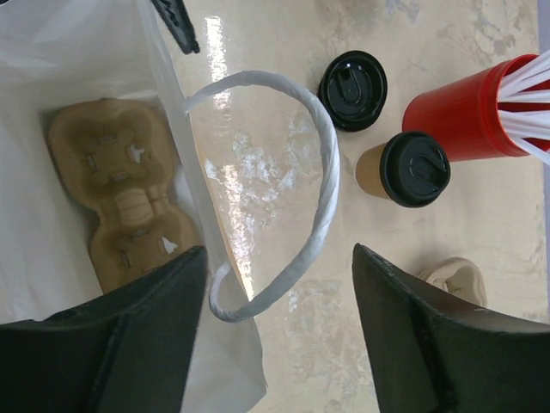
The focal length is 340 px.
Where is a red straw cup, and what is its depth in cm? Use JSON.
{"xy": [457, 112], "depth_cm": 38.9}
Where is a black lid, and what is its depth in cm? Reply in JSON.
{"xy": [352, 92], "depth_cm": 43.1}
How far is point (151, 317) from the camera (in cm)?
8.6
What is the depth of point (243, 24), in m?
0.413
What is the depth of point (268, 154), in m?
0.433
